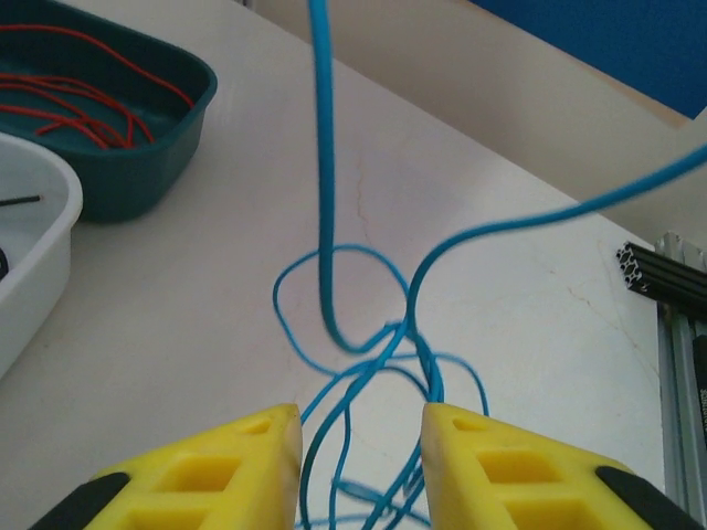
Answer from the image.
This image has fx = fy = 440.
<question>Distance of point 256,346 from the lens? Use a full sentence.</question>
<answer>The scene depth at point 256,346 is 10.2 in.</answer>
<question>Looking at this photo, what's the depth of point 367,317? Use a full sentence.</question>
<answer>Relative to the camera, point 367,317 sits at a depth of 11.9 in.</answer>
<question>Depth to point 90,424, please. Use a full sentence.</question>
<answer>The distance between the camera and point 90,424 comes out to 7.9 in.</answer>
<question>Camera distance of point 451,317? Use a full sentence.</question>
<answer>The depth of point 451,317 is 13.0 in.</answer>
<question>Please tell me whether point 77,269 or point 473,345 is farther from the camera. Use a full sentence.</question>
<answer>In terms of distance to the camera, between point 77,269 and point 473,345 the larger belongs to point 473,345.</answer>
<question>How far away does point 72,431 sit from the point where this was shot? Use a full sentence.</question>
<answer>The z-distance from the camera to point 72,431 is 7.8 in.</answer>
